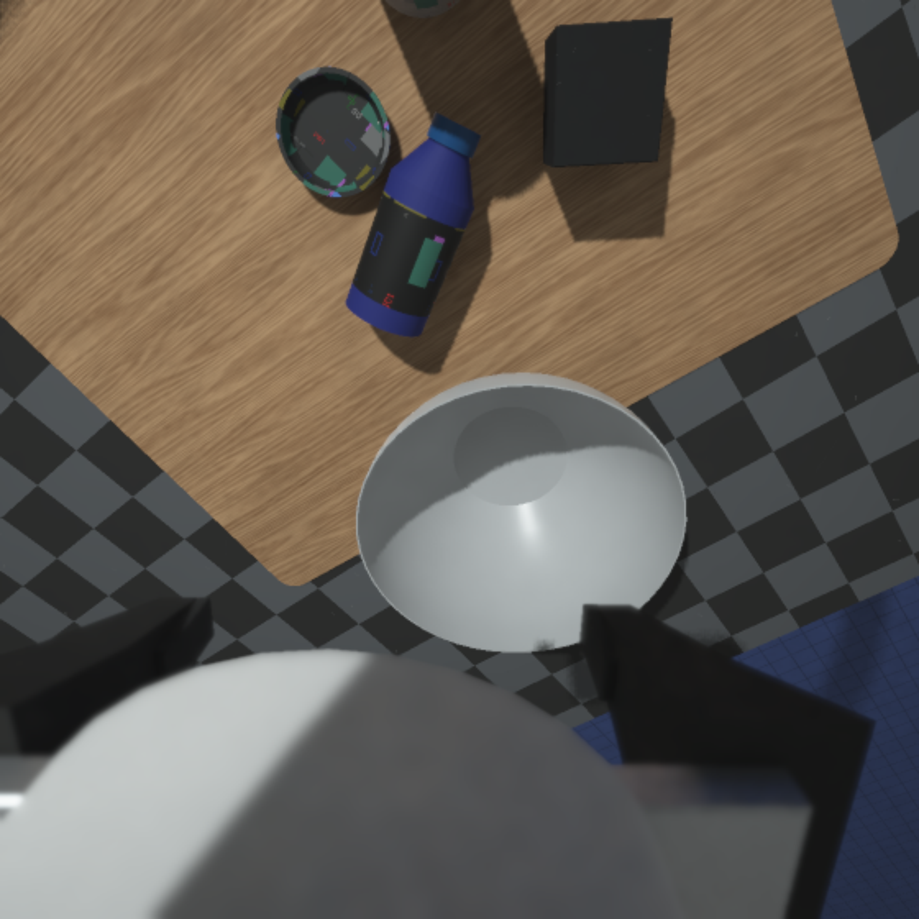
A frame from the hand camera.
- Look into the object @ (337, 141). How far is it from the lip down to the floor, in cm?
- 1.2 cm
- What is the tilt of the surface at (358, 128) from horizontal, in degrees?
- 0°
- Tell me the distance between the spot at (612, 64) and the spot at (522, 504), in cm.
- 31.5 cm
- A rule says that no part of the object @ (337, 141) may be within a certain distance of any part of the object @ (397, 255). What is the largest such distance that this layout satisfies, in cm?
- 0.8 cm
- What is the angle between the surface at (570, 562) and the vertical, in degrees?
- 34°
